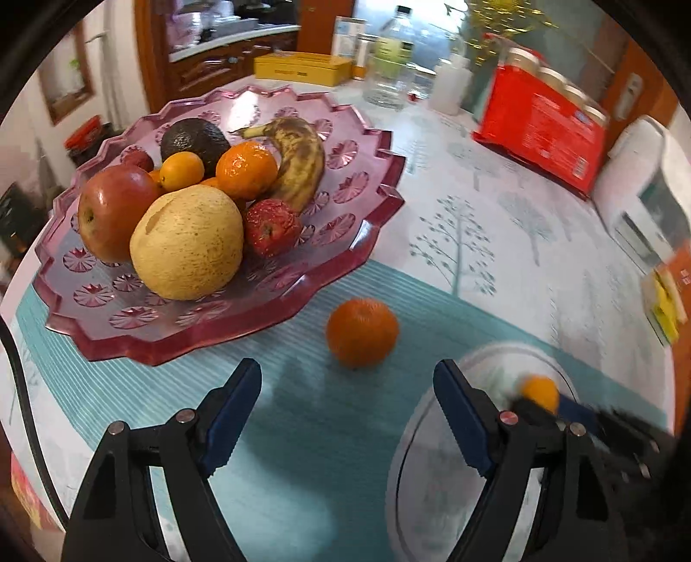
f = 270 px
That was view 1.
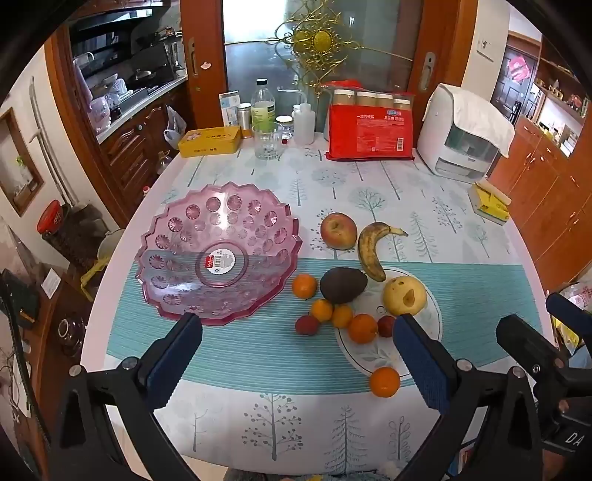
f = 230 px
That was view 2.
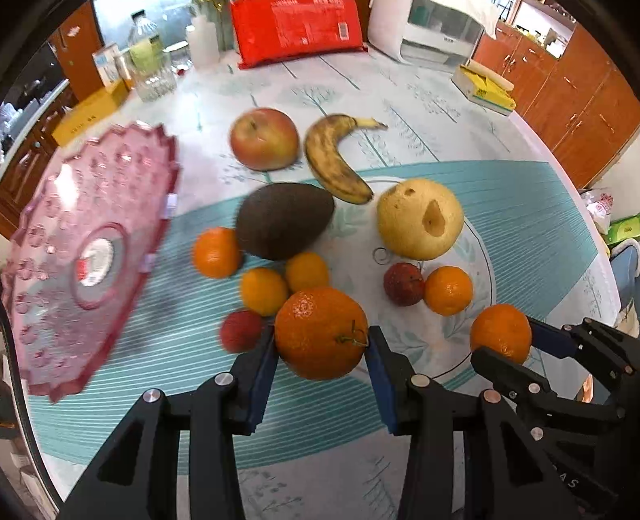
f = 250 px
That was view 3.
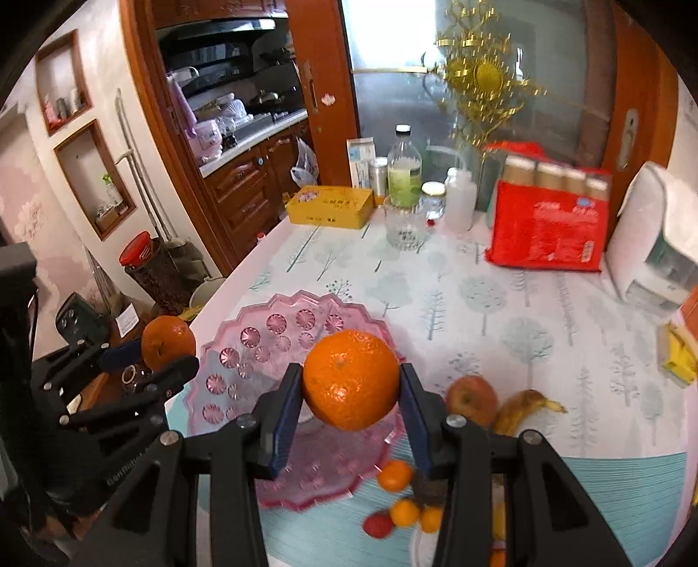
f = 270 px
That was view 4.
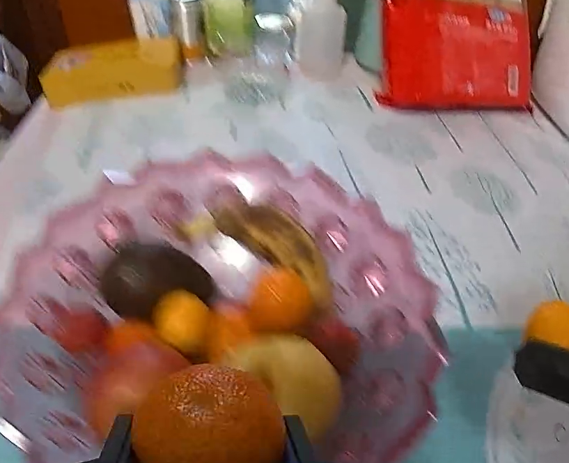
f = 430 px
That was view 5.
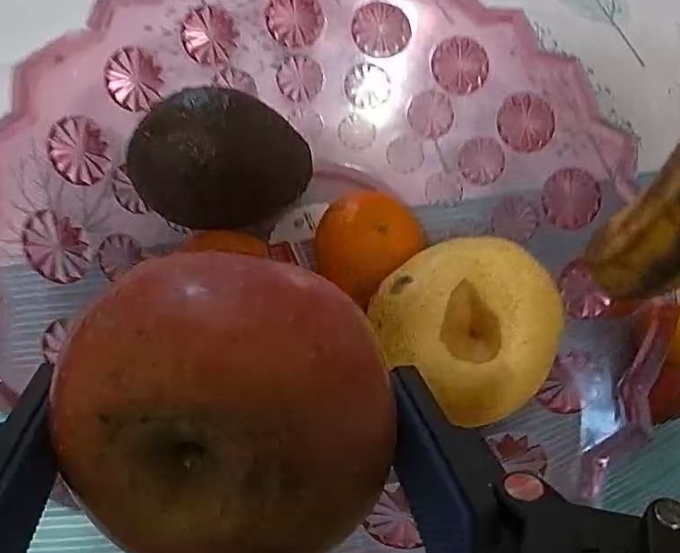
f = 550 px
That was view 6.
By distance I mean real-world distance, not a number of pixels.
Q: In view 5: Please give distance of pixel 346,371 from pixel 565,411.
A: About 21.3 cm
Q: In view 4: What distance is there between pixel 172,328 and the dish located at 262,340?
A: About 21.4 cm
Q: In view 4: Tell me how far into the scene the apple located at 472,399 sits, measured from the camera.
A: About 25.9 cm
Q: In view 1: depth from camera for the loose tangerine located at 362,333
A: About 13.4 cm
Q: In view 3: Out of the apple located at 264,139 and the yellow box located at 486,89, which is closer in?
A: The apple
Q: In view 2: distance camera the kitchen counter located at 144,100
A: About 109.7 cm
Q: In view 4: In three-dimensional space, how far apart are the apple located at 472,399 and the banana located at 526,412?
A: About 8.7 cm
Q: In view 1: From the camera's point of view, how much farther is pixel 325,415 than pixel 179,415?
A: About 7.1 cm
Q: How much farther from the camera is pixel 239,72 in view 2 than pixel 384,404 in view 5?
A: 33.2 cm
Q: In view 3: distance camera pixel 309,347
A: About 9.6 cm
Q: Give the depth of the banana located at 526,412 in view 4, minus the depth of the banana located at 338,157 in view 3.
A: 3.8 cm
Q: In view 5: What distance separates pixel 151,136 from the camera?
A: About 46.5 cm
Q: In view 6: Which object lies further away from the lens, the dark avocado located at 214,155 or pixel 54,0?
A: Pixel 54,0
